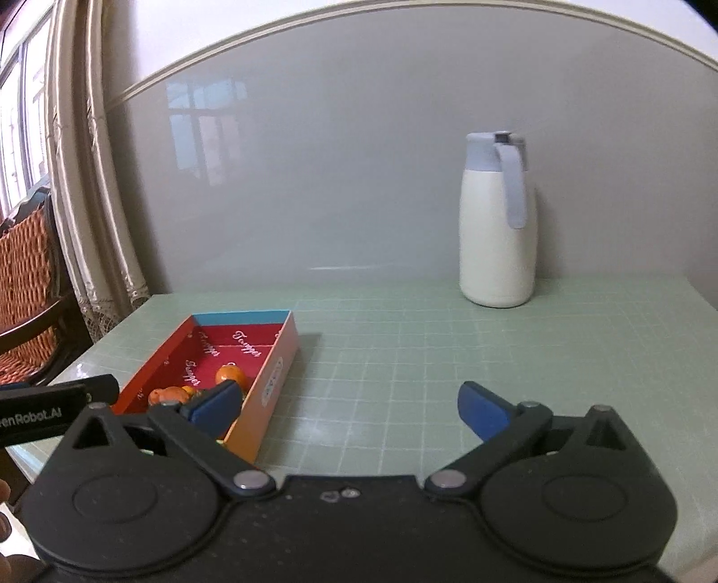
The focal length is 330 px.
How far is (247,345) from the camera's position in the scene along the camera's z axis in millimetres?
470

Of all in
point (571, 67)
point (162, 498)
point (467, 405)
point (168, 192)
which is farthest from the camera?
point (168, 192)

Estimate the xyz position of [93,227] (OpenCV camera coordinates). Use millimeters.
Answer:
(-634, -193, 621)

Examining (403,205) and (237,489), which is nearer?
(237,489)

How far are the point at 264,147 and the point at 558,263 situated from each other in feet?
1.956

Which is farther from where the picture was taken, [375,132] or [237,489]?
[375,132]

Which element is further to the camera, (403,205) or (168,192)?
(168,192)

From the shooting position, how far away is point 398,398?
34.6cm

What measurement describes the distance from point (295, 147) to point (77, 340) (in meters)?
0.789

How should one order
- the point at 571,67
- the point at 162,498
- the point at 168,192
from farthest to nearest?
the point at 168,192, the point at 571,67, the point at 162,498

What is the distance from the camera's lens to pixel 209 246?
0.693m

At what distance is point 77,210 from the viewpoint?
1.872 feet

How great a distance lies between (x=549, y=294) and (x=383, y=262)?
12.19 inches

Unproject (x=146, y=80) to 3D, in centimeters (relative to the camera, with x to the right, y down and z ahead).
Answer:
(-48.6, -53.3, 53.9)

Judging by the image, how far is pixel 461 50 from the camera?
0.417 m

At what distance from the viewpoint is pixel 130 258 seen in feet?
2.279

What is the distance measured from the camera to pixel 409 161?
0.528 meters

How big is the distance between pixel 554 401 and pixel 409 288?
0.339m

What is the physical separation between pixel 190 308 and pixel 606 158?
855 millimetres

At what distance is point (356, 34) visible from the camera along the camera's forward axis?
44.0cm

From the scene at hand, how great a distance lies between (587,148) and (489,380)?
45.4 centimetres

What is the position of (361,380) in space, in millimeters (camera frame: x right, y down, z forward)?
(12, 87, 382)

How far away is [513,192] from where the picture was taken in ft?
1.183
